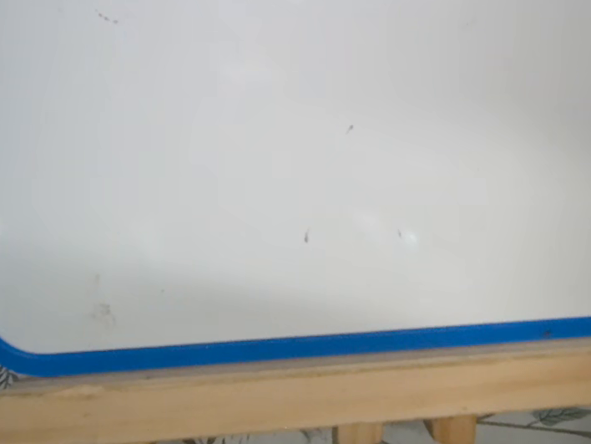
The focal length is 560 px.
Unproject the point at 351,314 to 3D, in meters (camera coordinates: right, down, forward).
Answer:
(0.016, 0.024, 0.157)

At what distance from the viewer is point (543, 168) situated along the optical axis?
152 mm

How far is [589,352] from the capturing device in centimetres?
15.0

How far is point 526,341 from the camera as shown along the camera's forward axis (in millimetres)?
160

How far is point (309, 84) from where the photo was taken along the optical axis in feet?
0.471

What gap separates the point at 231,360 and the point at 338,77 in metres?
0.077

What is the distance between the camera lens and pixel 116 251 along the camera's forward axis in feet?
0.490

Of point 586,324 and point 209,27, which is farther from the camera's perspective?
point 586,324

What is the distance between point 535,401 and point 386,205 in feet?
0.210

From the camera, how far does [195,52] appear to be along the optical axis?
0.140 m

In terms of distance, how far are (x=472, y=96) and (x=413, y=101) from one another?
1.6 cm

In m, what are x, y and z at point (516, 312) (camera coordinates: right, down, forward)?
(0.064, 0.024, 0.160)

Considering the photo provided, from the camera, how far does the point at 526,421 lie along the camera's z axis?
0.242 meters

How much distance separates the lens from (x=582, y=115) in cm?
14.9

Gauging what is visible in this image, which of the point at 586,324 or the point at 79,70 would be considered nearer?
the point at 79,70

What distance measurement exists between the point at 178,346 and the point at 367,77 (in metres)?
0.084
